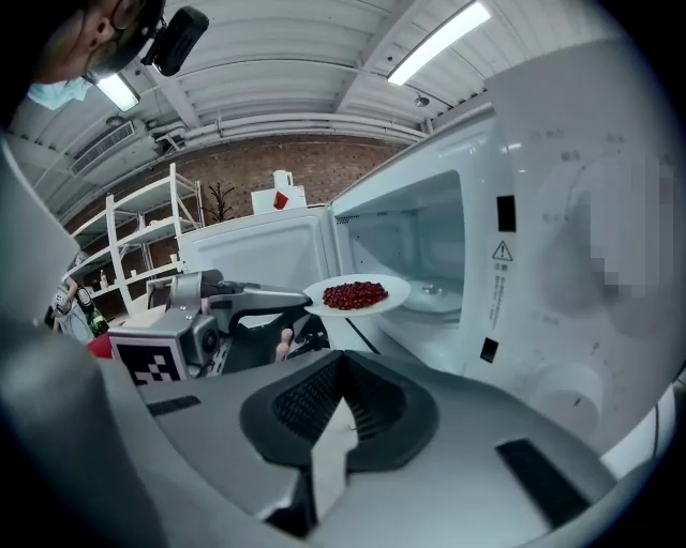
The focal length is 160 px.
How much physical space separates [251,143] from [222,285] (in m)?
2.212

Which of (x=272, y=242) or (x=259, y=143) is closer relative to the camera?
(x=272, y=242)

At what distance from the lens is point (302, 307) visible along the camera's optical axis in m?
0.181

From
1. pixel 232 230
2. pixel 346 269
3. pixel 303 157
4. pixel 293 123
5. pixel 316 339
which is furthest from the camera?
pixel 303 157

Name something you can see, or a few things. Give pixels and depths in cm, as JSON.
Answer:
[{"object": "brick wall", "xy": [312, 171], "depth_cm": 176.2}]

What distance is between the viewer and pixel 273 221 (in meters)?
0.278

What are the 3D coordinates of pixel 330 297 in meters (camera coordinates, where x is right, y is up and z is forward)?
(-0.015, -0.034, 0.203)

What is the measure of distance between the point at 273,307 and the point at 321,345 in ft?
3.278

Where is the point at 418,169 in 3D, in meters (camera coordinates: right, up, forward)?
(0.058, 0.077, 0.104)

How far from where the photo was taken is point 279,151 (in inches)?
62.71

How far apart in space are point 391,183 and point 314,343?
108.9 cm

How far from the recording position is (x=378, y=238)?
0.361 metres

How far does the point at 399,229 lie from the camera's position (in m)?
0.375

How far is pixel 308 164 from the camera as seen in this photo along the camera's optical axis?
172.9 cm

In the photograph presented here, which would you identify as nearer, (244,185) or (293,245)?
(293,245)

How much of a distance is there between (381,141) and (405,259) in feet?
7.982

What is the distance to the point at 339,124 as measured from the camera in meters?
1.513

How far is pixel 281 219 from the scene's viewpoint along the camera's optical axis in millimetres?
281
